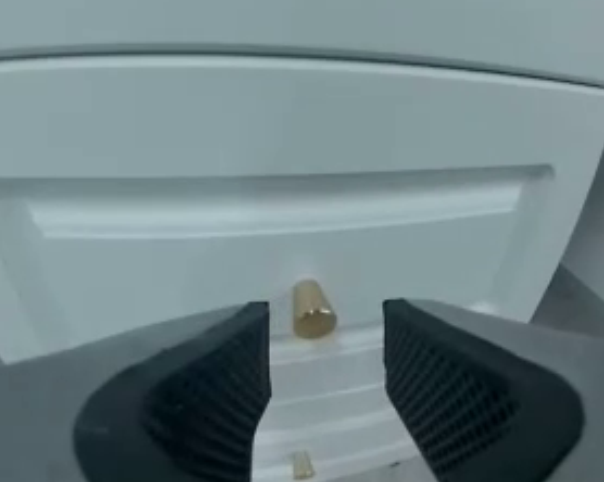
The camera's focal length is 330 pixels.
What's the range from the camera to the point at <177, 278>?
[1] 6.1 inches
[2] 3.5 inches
[1]
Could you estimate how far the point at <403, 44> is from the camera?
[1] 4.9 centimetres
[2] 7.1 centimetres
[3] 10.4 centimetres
[3]
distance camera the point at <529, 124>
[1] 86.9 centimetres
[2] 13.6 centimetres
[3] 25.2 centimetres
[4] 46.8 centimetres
[2]
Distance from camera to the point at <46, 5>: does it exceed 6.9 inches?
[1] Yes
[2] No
[2]
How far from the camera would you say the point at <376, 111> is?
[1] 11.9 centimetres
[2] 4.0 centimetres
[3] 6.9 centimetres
[1]
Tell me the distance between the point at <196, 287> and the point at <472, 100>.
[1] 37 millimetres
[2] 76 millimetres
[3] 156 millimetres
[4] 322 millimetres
[3]
